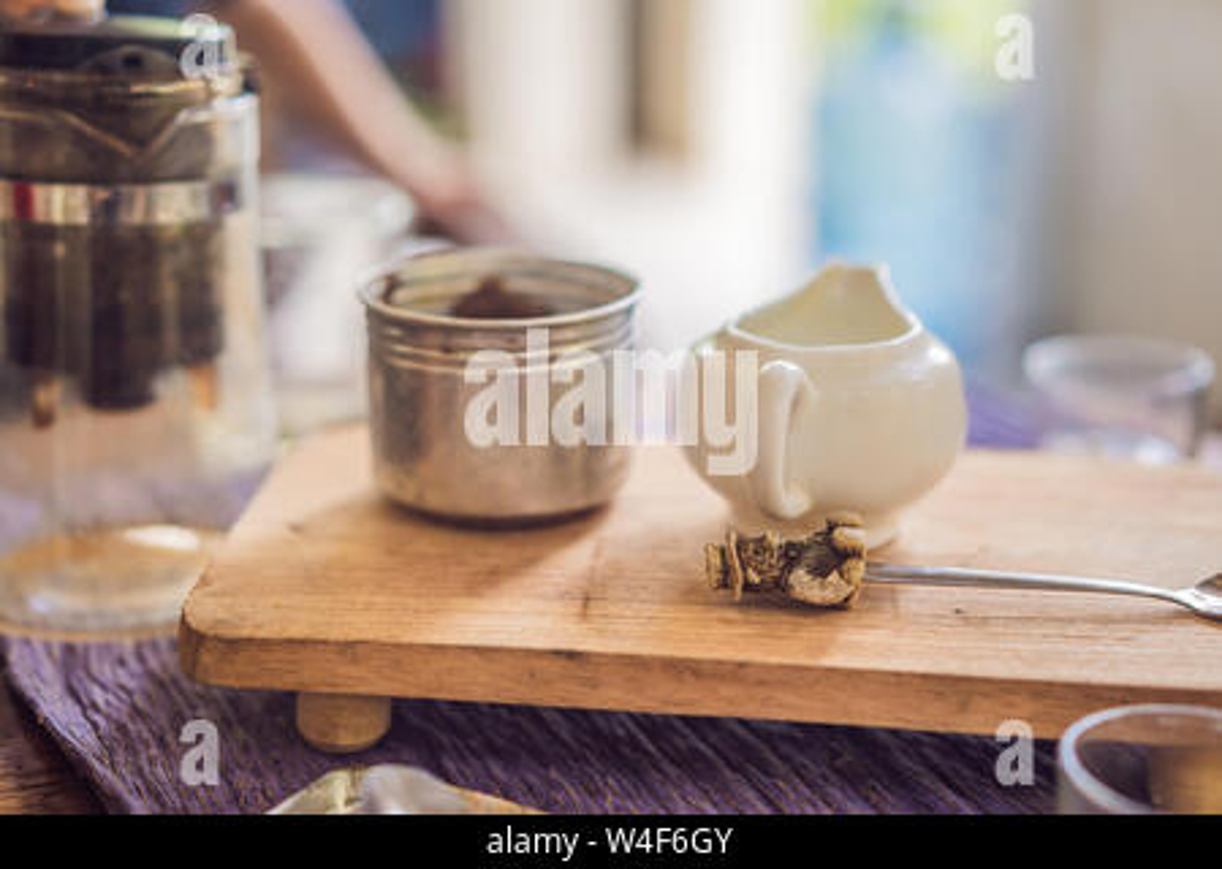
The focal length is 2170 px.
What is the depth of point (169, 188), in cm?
69.1
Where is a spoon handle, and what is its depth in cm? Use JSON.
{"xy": [1008, 582], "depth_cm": 64.1}
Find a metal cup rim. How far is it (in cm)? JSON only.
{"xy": [490, 324], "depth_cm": 65.7}
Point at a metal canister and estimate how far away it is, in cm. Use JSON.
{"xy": [452, 389], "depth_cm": 66.3}
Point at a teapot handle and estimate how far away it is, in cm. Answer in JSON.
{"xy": [778, 441], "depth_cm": 63.1}
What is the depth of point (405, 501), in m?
0.689
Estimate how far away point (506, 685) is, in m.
0.619
